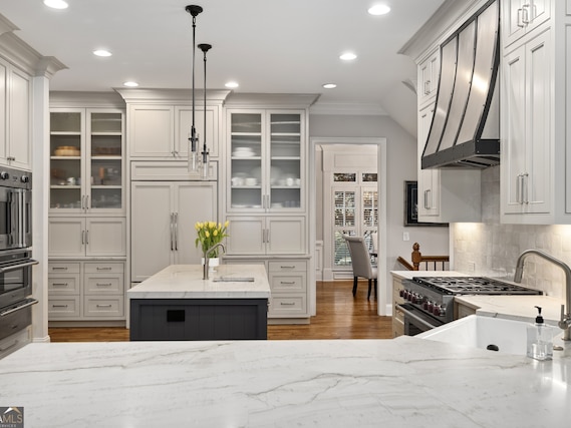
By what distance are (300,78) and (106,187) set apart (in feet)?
8.69

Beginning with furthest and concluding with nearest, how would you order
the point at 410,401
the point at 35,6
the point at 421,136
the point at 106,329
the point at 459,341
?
the point at 106,329
the point at 421,136
the point at 35,6
the point at 459,341
the point at 410,401

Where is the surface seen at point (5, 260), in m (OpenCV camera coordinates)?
(-2.22, 0.37, 3.93)

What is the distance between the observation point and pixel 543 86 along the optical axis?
7.76ft

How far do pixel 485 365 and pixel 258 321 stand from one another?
5.96 ft

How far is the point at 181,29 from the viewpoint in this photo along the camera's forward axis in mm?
3829

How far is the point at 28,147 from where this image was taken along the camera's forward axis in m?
4.52

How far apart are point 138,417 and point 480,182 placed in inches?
130

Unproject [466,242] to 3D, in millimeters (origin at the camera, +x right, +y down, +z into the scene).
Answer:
(1507, 234, 4166)

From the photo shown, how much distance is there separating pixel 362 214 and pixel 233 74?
539cm

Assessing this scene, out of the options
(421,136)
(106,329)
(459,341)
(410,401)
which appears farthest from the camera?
(106,329)

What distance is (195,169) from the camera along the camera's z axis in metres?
3.58

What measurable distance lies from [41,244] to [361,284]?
6.06 meters

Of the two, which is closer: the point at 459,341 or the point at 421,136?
the point at 459,341

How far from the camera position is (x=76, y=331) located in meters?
5.70

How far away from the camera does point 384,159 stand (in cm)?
647

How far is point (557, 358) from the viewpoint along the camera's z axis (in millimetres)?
1626

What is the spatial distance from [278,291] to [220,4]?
3526 mm

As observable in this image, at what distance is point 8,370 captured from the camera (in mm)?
1401

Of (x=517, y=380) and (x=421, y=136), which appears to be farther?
(x=421, y=136)

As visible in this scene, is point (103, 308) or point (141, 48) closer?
point (141, 48)

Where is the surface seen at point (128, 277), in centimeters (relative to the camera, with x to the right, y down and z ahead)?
(-182, 74, 578)

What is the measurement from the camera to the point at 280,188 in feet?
20.0
